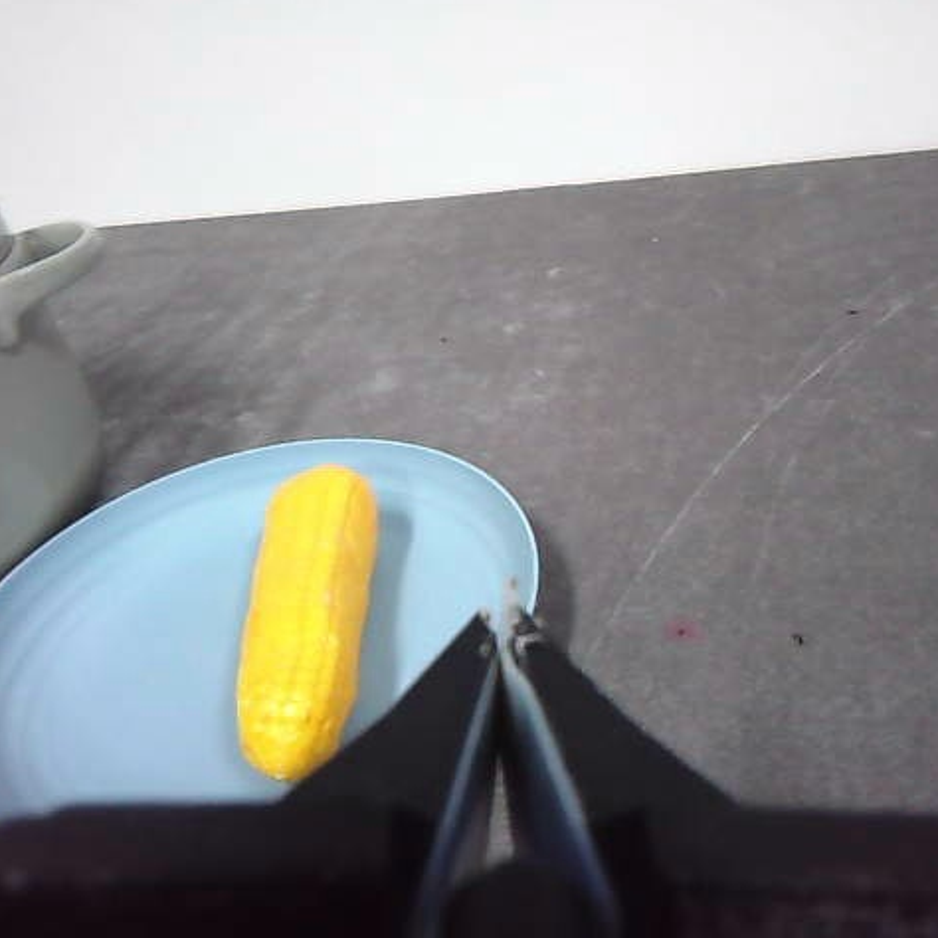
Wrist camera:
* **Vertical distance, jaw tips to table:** 124 millimetres
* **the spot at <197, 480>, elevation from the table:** 22 millimetres
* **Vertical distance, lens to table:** 217 millimetres
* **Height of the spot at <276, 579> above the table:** 37 millimetres
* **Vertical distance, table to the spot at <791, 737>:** 0 millimetres
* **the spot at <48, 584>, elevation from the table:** 20 millimetres
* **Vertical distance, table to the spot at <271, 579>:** 37 millimetres
